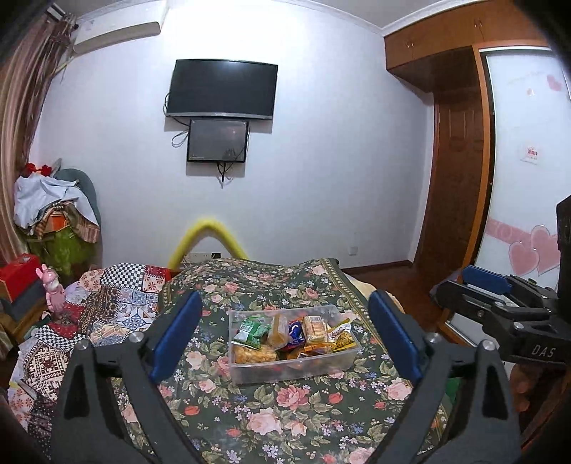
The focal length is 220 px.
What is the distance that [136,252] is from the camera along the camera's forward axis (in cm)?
136.8

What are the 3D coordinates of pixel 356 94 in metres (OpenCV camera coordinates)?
(0.589, -1.140, 1.515)

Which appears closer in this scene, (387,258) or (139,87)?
(139,87)

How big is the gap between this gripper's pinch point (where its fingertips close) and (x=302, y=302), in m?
0.53

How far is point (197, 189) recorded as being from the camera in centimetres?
140.5

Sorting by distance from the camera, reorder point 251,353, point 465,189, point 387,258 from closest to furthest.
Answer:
point 251,353 < point 465,189 < point 387,258

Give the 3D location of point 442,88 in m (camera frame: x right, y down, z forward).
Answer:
(1.585, -1.441, 1.435)

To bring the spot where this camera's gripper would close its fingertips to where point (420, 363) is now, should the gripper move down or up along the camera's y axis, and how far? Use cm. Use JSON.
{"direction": "down", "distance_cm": 2.0}

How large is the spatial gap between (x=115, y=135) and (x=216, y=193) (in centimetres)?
90.7

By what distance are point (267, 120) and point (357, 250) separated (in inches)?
54.10

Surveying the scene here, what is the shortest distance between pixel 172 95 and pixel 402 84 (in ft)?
6.74

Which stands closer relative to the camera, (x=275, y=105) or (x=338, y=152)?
(x=275, y=105)

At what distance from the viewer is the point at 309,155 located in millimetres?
1570

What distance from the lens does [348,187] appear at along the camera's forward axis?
1.75m

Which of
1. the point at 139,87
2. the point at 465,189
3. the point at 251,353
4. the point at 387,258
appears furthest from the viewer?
the point at 387,258

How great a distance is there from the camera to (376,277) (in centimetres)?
200.1

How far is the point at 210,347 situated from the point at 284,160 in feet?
4.44

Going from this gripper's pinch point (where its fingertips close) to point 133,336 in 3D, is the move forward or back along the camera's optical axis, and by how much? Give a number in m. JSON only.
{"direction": "back", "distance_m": 0.060}

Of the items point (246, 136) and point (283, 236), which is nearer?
point (246, 136)

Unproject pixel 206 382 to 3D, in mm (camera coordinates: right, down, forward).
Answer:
(-159, 301, 338)

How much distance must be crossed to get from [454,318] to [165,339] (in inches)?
64.74

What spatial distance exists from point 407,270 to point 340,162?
1448 mm

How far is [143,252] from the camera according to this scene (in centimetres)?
138.6

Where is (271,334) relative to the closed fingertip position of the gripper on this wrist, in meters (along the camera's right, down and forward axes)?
(-0.026, 0.154, 0.238)

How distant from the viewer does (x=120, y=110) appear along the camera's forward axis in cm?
104.3

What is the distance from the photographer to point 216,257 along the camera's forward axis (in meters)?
1.58

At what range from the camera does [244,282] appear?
68.7 centimetres
